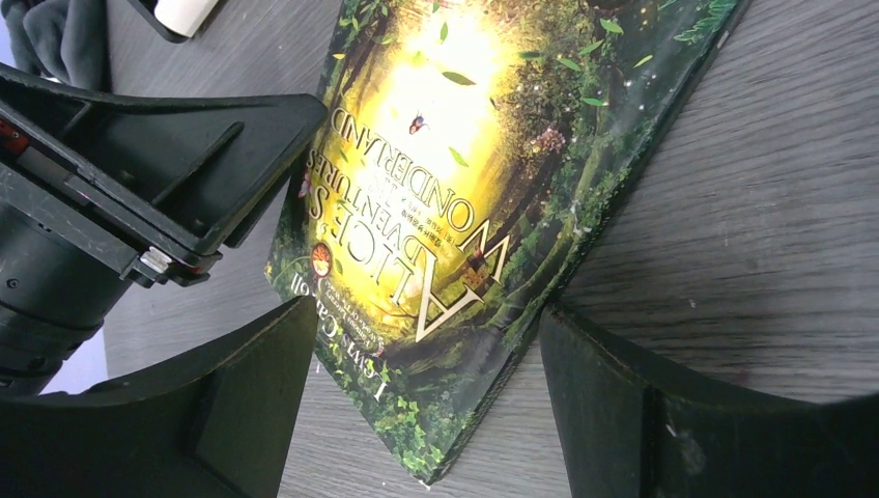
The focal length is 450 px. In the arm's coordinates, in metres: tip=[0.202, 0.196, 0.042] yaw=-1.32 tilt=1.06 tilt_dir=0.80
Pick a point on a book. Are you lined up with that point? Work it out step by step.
Book: at (505, 101)
Going straight down, the gripper lands at: (463, 302)
Offset right in the picture ≈ 0.020 m
Offset up in the picture ≈ 0.068 m
Picture right, in the arm's axes = (cos(yaw), sin(yaw)) = (cos(-1.32), sin(-1.32)) = (0.248, -0.969)
Picture up, in the arm's axes = (-sin(yaw), cos(yaw)) = (0.969, 0.248)
Move = offset right × picture right + offset up × picture up = 0.020 × (0.248, -0.969) + 0.068 × (0.969, 0.248) = (0.071, -0.003) m
Target = tip + move = (0.202, 0.196) + (0.071, -0.003) = (0.273, 0.193) m
Length of the move = √(0.071² + (-0.003)²) = 0.071 m
Lined up (within 0.02 m)? 0.071 ≥ 0.02, so no
